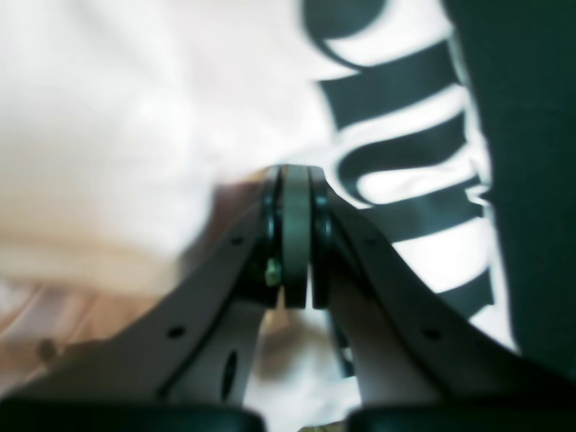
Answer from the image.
measured depth of the spot at pixel [287, 27]: 119 millimeters.
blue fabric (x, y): No blue fabric in view.
